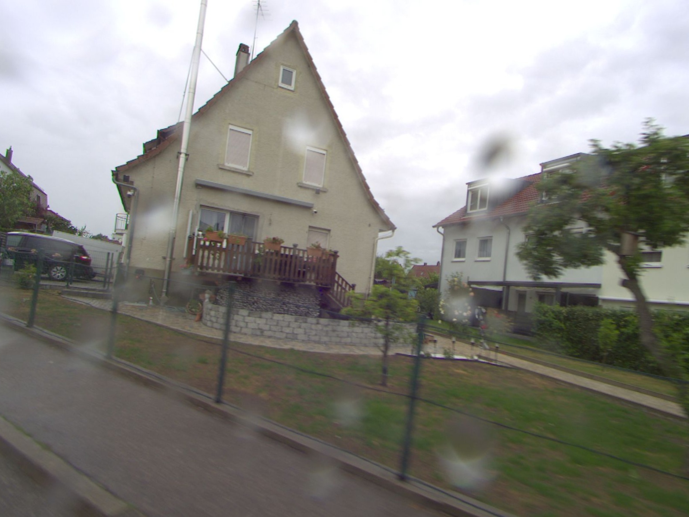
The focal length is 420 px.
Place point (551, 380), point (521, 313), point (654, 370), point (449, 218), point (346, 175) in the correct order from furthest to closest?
point (449, 218), point (521, 313), point (346, 175), point (654, 370), point (551, 380)

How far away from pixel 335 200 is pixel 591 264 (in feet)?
37.2

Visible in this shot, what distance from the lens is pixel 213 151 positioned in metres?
13.9

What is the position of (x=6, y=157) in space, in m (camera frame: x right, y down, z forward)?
(-40.71, -11.65, 52.04)

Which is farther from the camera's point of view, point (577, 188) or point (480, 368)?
point (480, 368)

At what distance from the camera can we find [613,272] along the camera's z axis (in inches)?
647

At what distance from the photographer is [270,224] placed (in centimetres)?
1467

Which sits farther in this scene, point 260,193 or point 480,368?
point 260,193

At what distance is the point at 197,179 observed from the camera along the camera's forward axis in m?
13.4

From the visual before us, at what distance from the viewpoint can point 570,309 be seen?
1401 centimetres

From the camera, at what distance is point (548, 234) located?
18.2ft

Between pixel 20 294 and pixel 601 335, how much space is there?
49.5ft

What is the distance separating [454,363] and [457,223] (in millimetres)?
16069

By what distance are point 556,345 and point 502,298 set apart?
6734 millimetres

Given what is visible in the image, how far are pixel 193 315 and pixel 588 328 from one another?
1178 centimetres

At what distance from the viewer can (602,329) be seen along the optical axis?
503 inches

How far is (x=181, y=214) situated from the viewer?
13447 millimetres

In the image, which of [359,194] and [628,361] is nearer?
[628,361]

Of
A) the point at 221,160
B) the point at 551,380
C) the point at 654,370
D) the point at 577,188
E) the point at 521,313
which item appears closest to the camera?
the point at 577,188

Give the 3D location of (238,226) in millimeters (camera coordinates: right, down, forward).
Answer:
(-3563, -1022, 14414)

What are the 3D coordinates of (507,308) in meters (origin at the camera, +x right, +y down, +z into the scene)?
(6.89, 2.03, 17.84)

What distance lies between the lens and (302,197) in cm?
1518

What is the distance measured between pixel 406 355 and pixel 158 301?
26.2 ft
